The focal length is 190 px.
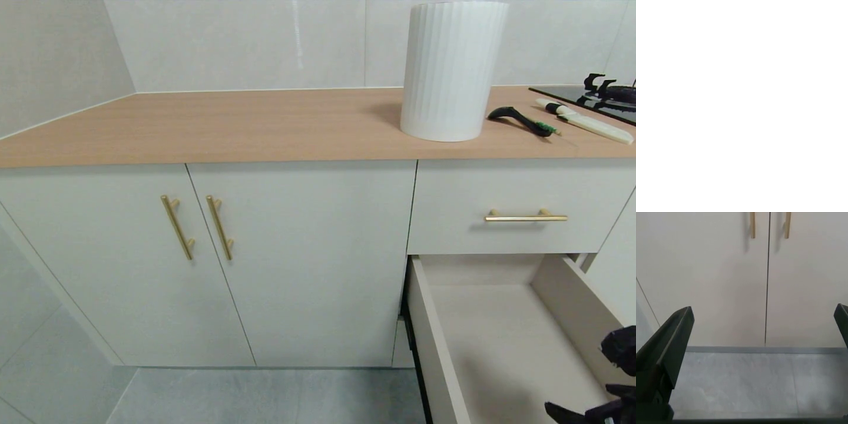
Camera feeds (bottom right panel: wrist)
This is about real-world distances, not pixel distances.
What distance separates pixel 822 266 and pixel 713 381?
23.26 inches

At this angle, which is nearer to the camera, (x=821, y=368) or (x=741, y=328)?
(x=741, y=328)

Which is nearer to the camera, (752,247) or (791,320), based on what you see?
(752,247)

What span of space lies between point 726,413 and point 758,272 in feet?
1.679

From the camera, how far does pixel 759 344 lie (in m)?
0.754

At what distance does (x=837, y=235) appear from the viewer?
0.456 metres

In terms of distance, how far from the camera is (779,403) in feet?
2.282

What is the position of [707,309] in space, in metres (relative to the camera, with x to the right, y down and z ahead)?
(-0.118, -0.026, 0.648)

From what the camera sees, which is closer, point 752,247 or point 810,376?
point 752,247

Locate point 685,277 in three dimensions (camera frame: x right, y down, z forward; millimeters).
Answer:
(-169, -120, 566)

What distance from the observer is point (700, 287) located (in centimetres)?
58.8

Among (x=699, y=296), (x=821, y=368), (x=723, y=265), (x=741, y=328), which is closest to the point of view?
(x=723, y=265)

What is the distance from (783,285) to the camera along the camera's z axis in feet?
1.857

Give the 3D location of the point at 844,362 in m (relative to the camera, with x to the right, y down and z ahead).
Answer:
(0.444, 0.197, 0.798)

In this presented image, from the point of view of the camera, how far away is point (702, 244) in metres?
0.496

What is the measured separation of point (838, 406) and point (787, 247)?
0.594 m

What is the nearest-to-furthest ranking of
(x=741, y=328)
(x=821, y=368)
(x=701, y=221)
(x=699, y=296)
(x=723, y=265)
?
(x=701, y=221) → (x=723, y=265) → (x=699, y=296) → (x=741, y=328) → (x=821, y=368)

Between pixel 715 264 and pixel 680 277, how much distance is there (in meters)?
0.118

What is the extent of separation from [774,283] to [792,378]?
42.1 centimetres

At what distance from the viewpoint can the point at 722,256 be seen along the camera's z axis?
0.516 metres

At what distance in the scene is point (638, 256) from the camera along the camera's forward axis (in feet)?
1.745

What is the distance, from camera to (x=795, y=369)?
0.792m

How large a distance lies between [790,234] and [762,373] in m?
0.549
